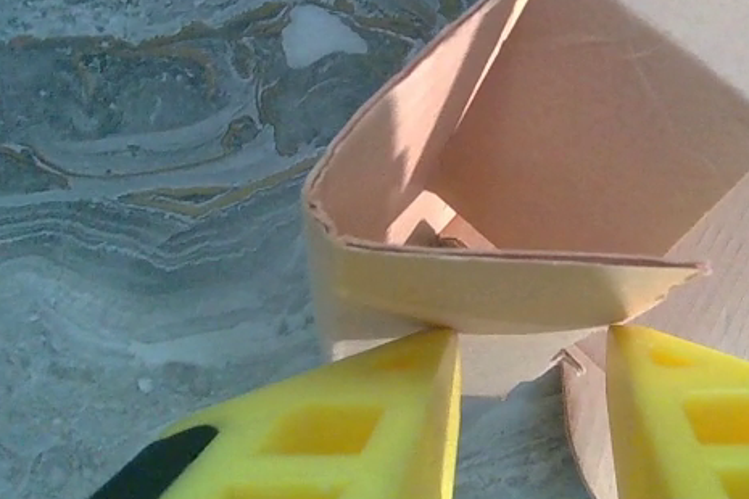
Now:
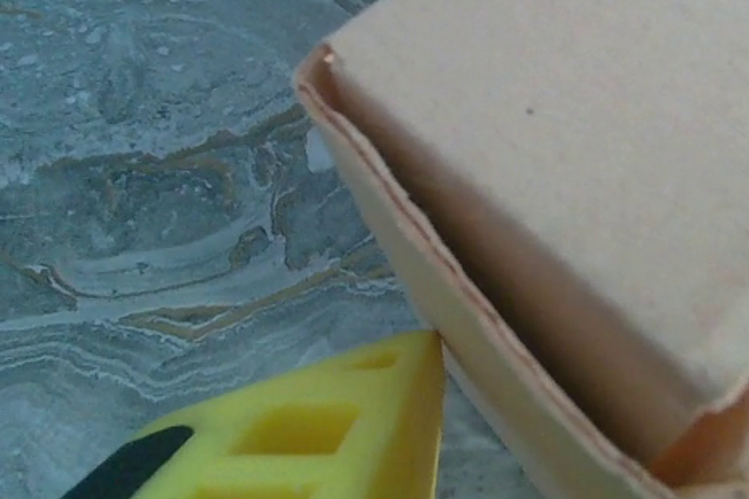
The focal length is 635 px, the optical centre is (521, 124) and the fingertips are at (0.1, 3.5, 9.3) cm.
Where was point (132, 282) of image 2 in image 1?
[126, 163]
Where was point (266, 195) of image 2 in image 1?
[250, 87]
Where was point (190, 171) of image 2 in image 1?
[169, 59]
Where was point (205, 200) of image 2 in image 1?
[188, 88]
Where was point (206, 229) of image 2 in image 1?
[194, 116]
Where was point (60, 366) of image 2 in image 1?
[63, 240]
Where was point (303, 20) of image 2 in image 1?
out of view
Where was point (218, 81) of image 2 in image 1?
out of view
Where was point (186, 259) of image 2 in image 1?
[177, 144]
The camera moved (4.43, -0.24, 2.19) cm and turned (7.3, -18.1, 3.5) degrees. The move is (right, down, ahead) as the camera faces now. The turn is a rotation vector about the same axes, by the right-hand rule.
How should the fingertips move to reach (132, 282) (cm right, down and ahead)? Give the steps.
In image 1: (126, 163)
Lens distortion: small
Without the rotation = (126, 163) rotated by (-7.3, 18.1, -3.5) degrees = (366, 251)
Disparity in x = 366 − 132 = 234 px
Pixels from centre = 366 − 521 = -155 px
Depth = (focal length × move right − pixels from centre × move ahead) ÷ disparity = (635 × 4.43 − (-155) × 2.19) ÷ 234 = (2813.05 − (-339.45)) ÷ 234 = 3152.5 ÷ 234 = 13.5 cm
Right of the camera = (x − centre x) × depth ÷ focal length = (132 − 521) × 13.5 ÷ 635 = -8.3 cm
Down from the camera = (y − centre y) × depth ÷ focal length = (282 − 124) × 13.5 ÷ 635 = 3.4 cm
From the fingertips = (right, down, depth) − fingertips = (-8.3, 3.4, 13.5) − (0.1, 3.5, 9.3) = (-8.4, -0.1, 4.2) cm
Would closing now pinch that exact spot? no
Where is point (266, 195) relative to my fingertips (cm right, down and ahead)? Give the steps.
In image 1: (250, 87)
Lens distortion: small
Without the rotation = (250, 87) rotated by (-7.3, 18.1, -3.5) degrees = (466, 178)
Disparity in x = 466 − 266 = 200 px
Pixels from centre = 466 − 521 = -55 px
Depth = (focal length × move right − pixels from centre × move ahead) ÷ disparity = (635 × 4.43 − (-55) × 2.19) ÷ 200 = (2813.05 − (-120.45)) ÷ 200 = 2933.5 ÷ 200 = 14.7 cm
Right of the camera = (x − centre x) × depth ÷ focal length = (266 − 521) × 14.7 ÷ 635 = -5.9 cm
Down from the camera = (y − centre y) × depth ÷ focal length = (195 − 124) × 14.7 ÷ 635 = 1.6 cm
From the fingertips = (right, down, depth) − fingertips = (-5.9, 1.6, 14.7) − (0.1, 3.5, 9.3) = (-6.0, -1.9, 5.4) cm
Would closing now pinch that exact spot? no
